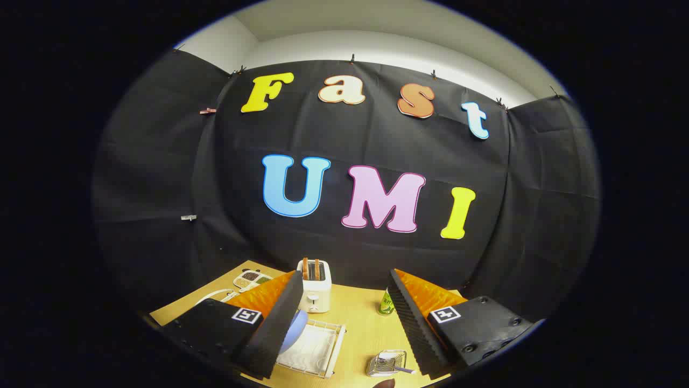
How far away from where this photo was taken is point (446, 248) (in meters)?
0.77

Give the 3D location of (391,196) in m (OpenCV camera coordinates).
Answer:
(0.184, -0.021, 0.755)

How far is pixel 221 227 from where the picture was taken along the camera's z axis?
0.80 m

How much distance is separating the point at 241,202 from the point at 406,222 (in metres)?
0.81

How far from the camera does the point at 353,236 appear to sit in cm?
77.2

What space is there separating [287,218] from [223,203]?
0.41 meters

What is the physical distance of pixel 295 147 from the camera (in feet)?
2.44

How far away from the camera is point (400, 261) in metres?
0.78

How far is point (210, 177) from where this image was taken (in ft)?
2.51

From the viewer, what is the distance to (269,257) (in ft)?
2.65

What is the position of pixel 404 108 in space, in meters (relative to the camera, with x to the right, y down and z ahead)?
(0.270, -0.518, 0.715)

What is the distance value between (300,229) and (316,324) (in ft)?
1.57

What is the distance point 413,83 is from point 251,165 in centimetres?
97.9

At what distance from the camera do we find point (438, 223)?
2.506 feet
